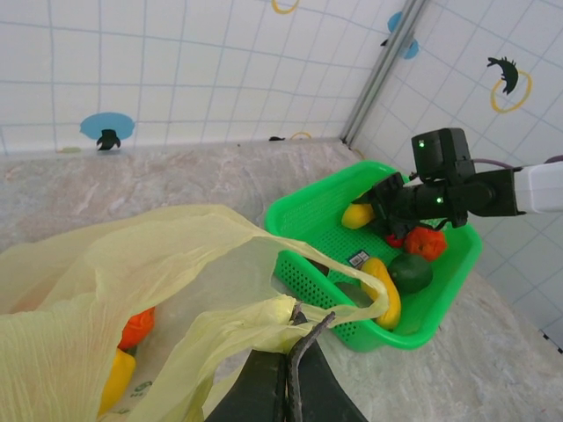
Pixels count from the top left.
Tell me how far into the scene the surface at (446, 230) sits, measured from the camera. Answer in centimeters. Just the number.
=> 64.5
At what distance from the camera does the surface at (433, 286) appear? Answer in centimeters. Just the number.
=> 52.5
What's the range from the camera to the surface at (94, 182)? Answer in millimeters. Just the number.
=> 546
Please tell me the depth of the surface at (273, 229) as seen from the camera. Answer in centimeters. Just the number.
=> 46.1
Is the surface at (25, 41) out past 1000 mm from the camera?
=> Nope
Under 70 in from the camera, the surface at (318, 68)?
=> Yep
